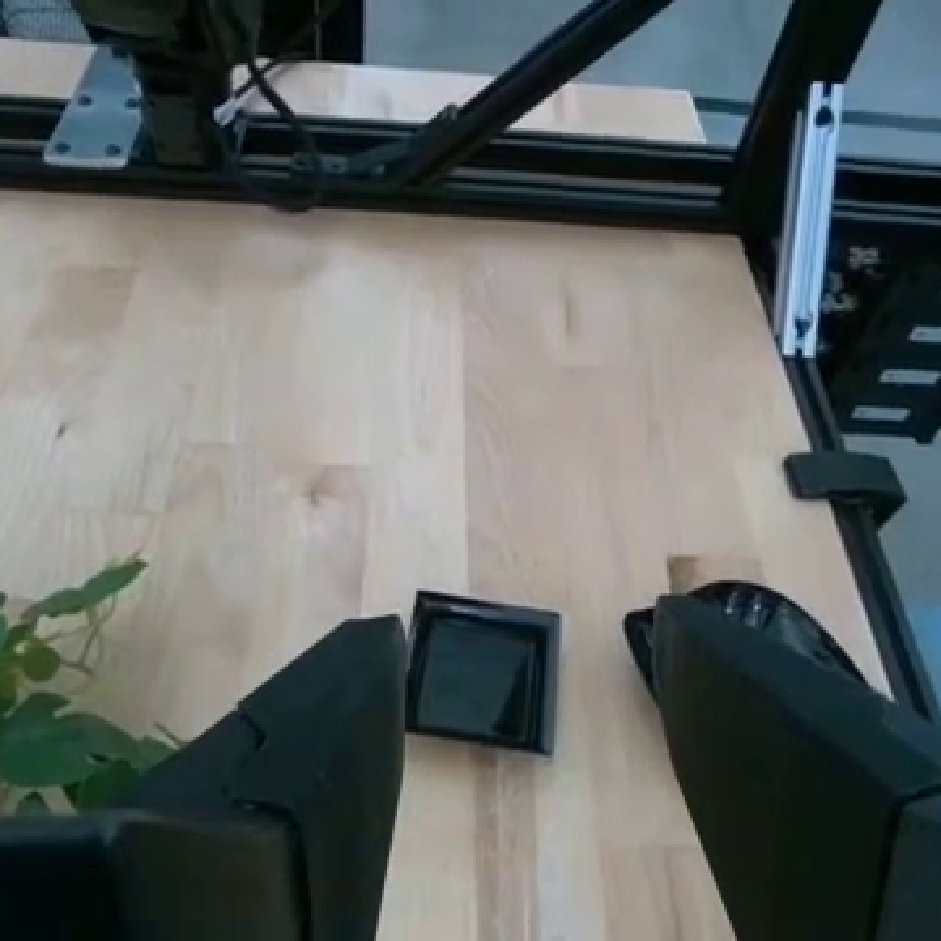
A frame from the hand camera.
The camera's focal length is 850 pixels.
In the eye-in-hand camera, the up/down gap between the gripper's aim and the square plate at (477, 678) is 142 millimeters down.
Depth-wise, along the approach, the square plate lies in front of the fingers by 205 millimeters.
